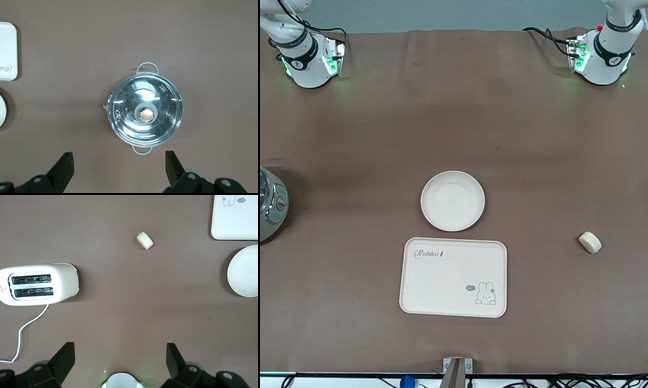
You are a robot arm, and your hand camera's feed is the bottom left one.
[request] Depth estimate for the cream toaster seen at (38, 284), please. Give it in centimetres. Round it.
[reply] ~50cm.
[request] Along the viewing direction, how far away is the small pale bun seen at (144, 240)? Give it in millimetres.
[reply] ~570mm.
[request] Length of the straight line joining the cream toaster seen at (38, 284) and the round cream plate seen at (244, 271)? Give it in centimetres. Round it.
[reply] ~76cm.
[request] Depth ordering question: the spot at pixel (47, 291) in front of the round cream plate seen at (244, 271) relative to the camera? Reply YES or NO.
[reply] YES.
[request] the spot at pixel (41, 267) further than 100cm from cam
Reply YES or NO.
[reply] NO.
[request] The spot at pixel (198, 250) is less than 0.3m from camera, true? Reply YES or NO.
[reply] NO.
